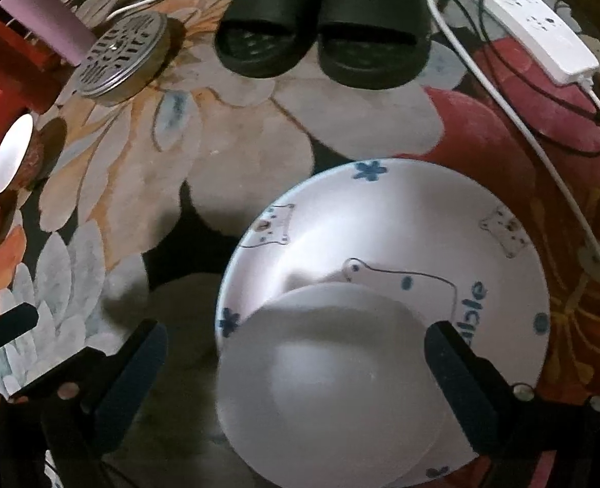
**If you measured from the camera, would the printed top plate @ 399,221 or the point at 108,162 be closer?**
the printed top plate @ 399,221

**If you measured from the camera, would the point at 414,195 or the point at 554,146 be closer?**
the point at 414,195

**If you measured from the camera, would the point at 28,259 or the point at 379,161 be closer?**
the point at 379,161

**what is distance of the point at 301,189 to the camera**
174 millimetres

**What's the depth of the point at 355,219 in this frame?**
186 millimetres

